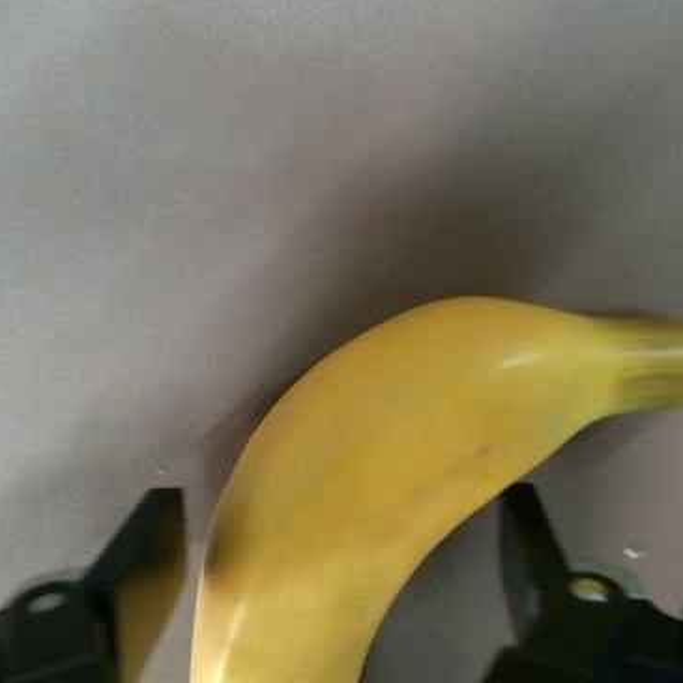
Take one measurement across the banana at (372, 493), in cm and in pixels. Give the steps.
True size ≈ 9.5 cm
Endpoints: (193, 633), (598, 319)
Size in pixels = √((598 − 193)² + (633 − 319)²) = 512 px
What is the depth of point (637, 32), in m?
0.14
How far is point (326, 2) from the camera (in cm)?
13.5
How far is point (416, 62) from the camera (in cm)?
13.9
